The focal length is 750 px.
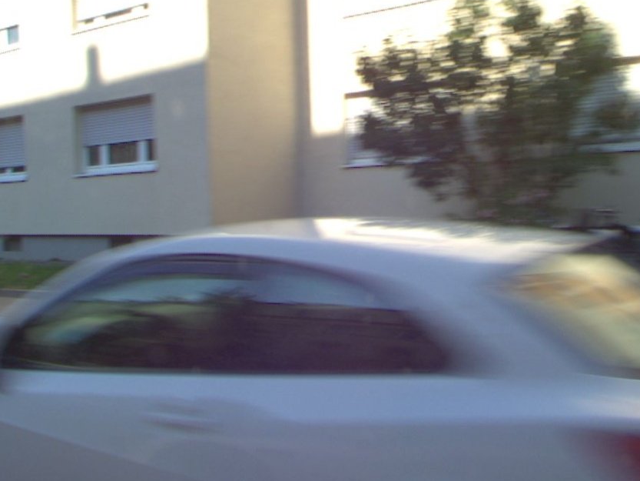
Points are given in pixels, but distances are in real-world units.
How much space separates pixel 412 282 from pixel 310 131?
13.1 meters

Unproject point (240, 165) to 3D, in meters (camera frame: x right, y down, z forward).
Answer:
(-1.44, -1.31, 13.87)

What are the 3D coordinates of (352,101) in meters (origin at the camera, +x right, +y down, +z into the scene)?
(0.64, -2.59, 14.62)

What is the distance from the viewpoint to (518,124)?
31.9ft

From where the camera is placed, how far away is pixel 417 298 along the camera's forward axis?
2.13 meters

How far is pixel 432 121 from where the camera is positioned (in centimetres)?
982

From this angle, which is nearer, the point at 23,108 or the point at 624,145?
the point at 624,145

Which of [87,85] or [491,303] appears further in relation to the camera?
[87,85]

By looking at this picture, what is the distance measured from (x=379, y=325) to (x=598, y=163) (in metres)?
7.60

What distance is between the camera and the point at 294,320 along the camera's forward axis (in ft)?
8.73

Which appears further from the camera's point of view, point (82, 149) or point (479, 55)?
point (82, 149)

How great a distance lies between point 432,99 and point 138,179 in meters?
6.60

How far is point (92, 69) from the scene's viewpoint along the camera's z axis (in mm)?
15175

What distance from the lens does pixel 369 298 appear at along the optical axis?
221 cm

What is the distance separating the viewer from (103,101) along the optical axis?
15.0 metres

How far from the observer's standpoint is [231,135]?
13.6m

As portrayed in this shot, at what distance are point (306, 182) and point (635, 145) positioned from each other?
6348 millimetres

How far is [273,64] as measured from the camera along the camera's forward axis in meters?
14.5

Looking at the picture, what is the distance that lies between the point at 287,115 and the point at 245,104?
1.18 metres

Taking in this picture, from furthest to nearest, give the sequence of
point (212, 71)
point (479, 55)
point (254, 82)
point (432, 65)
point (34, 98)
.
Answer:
point (34, 98)
point (254, 82)
point (212, 71)
point (432, 65)
point (479, 55)

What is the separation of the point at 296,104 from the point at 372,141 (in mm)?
5377

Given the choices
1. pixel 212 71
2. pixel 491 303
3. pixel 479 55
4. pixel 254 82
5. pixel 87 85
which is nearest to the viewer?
pixel 491 303

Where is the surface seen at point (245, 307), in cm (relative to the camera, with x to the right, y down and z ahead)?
(-24, 21, 244)
